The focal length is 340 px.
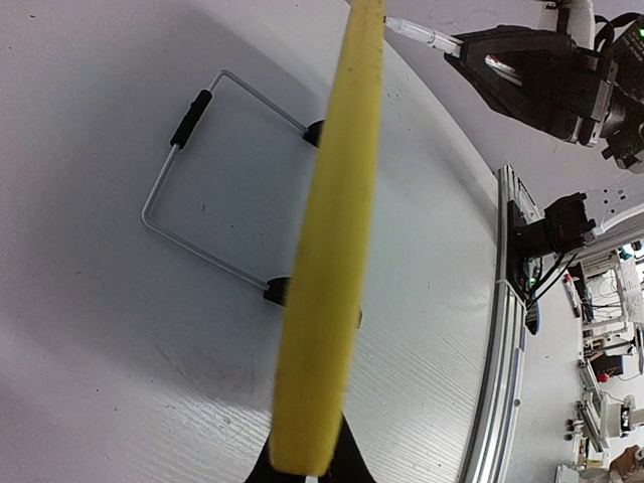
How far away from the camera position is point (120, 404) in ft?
0.502

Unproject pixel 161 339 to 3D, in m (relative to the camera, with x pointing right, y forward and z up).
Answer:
(-0.089, 0.181, -0.061)

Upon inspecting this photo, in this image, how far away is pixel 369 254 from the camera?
31.4 centimetres

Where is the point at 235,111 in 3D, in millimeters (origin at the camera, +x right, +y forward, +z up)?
(-65, 272, 105)

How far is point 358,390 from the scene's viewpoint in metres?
0.253

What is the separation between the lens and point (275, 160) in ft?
0.921

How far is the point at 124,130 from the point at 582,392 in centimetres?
108.6

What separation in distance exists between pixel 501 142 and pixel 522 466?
1.957 feet

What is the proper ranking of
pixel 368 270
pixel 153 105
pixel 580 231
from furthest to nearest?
pixel 580 231
pixel 368 270
pixel 153 105

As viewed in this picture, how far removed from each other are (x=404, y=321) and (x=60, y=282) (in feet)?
0.925

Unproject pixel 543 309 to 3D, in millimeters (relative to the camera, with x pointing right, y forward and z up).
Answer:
(463, 571, -149)

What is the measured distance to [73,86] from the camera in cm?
18.9

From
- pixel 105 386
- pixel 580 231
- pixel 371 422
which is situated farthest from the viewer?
pixel 580 231

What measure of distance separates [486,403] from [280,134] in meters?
0.386

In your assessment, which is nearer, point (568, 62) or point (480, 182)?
point (568, 62)

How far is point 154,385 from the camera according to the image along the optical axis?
0.169 metres

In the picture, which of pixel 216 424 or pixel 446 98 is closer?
pixel 216 424

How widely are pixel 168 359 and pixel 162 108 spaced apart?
178 millimetres

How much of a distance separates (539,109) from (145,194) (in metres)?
0.261

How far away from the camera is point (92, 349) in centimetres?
15.4

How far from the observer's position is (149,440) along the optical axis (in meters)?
0.155

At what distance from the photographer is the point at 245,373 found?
0.205m

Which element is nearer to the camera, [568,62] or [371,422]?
[568,62]
